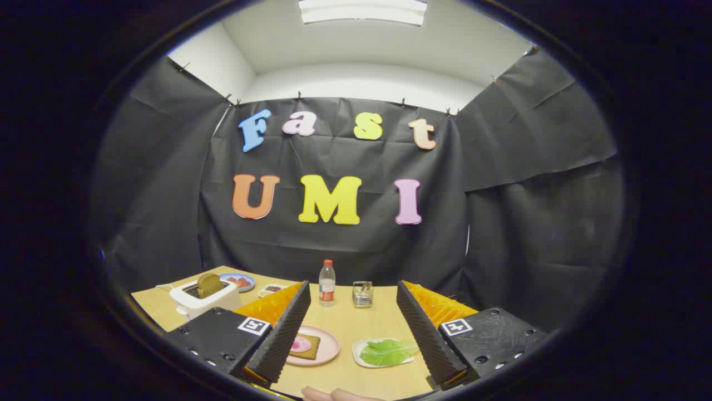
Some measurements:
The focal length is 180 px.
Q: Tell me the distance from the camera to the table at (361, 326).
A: The camera is 475 millimetres from the table at (361, 326).
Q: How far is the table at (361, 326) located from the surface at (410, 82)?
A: Best guess: 1882 millimetres.
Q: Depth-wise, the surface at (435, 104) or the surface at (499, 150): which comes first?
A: The closer one is the surface at (499, 150).
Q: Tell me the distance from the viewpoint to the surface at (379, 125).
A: The surface at (379, 125) sits about 1101 millimetres away.
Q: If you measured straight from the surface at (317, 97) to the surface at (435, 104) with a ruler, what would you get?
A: 927 millimetres or so.
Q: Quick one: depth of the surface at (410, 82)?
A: I'd say 1153 millimetres.
